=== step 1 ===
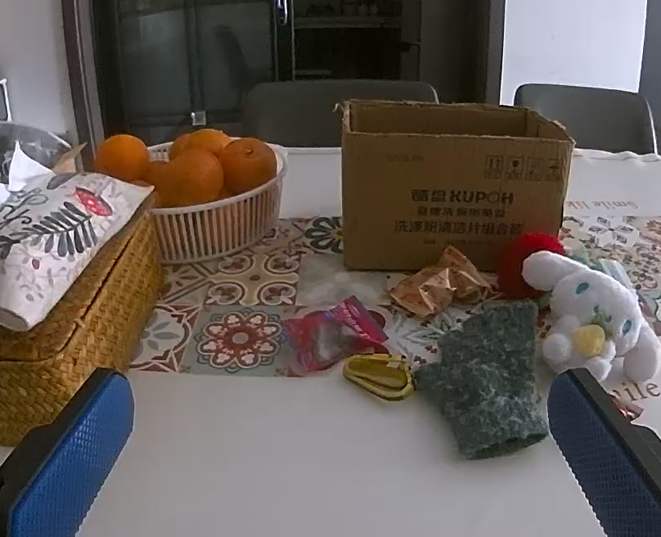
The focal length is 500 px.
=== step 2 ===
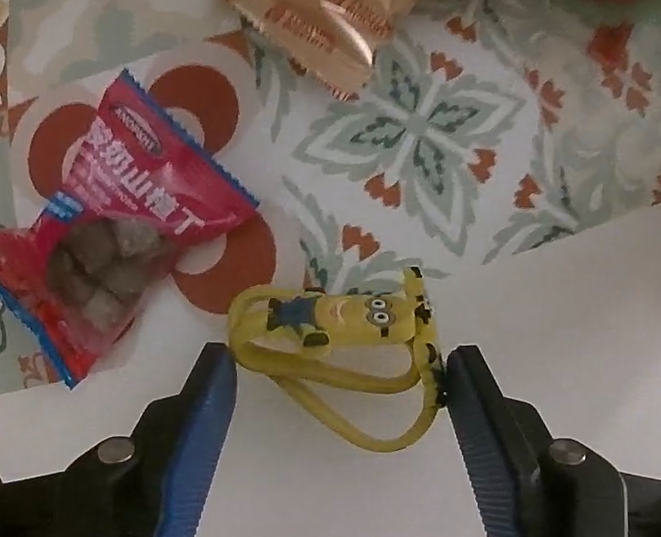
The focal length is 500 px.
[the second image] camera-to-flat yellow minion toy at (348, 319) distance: 0.1 m
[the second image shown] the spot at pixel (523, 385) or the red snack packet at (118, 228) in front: the red snack packet at (118, 228)
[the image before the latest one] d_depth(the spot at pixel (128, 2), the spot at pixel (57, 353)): 1.3 m
